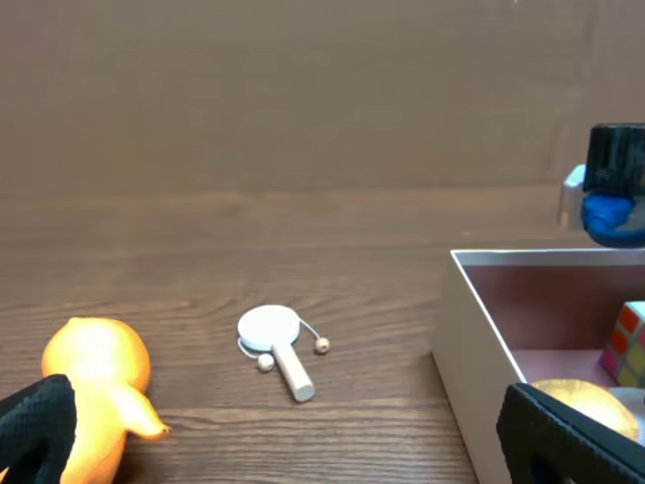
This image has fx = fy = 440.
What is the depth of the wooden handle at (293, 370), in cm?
33.0
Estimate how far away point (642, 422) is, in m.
0.28
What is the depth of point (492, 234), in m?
0.49
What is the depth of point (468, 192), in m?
0.59
